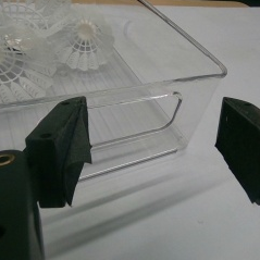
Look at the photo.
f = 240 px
Measured from the camera, point (x=229, y=79) is 0.30 m away.
Measured from the camera, the tray wall @ (x=140, y=101) is 0.14 m away.
Measured from the camera, point (x=59, y=235) is 0.14 m away.
Measured from the camera, point (x=164, y=147) is 0.19 m away.
Measured from the camera, point (x=56, y=87) is 0.23 m away.
